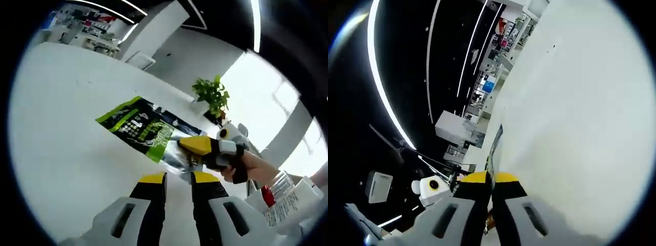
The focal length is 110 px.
How big is the depth gap between the spot at (x=107, y=50) and the potted plant at pixel (x=211, y=94), in centimetres? Just the number.
131.8

In this picture, how far from the camera is the spot at (x=102, y=129), in centimetres? Just the number.
17.1

Quick one: the spot at (x=228, y=88) nearer the lens than the spot at (x=152, y=180)?
No.

Q: distance between the spot at (x=107, y=50) and the potted plant at pixel (x=211, y=94), in centimetres? Just the number.
323.6

Next, the distance between the spot at (x=102, y=129) and the spot at (x=115, y=78). In centimetres, please. Just the number.
31.1

